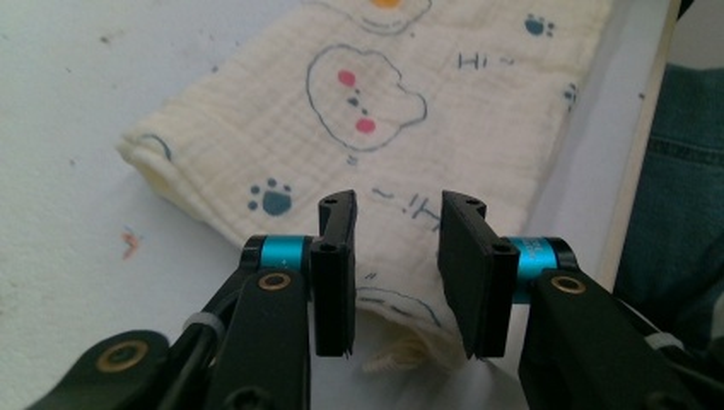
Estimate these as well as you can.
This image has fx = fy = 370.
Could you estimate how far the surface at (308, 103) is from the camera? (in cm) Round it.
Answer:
Approx. 16 cm
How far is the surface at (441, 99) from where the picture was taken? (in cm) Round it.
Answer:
Approx. 17 cm
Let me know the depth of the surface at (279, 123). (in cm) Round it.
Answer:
Approx. 15 cm
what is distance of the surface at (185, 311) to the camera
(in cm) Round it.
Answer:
Approx. 12 cm
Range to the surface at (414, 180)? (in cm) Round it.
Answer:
Approx. 13 cm
